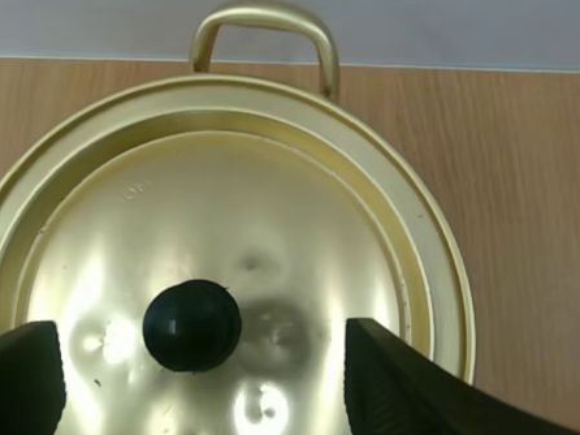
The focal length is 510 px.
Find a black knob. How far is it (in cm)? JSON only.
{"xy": [191, 321], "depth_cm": 13.7}
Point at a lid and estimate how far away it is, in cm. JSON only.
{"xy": [238, 186], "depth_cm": 17.5}
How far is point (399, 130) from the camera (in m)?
0.250
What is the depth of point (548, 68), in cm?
25.2
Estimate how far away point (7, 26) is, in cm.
24.0
